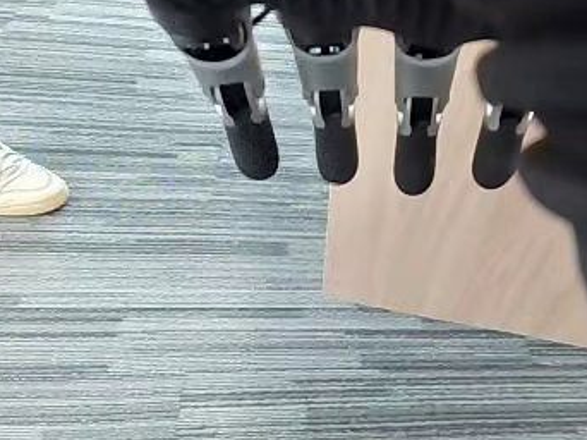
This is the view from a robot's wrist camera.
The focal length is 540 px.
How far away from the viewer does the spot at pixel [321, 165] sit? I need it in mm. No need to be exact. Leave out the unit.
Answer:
191
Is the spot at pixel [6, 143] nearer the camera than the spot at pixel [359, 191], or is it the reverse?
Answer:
spot at pixel [359, 191]
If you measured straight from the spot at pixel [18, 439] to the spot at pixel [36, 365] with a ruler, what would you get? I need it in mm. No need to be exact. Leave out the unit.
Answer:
90
